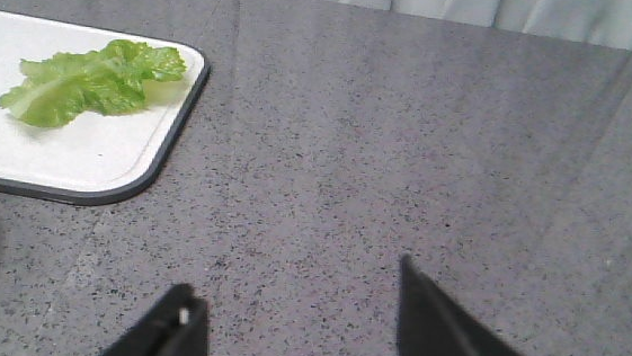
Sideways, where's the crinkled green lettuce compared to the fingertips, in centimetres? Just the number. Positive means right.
-17.9

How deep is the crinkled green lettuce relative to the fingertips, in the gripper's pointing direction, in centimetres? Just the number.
33.5

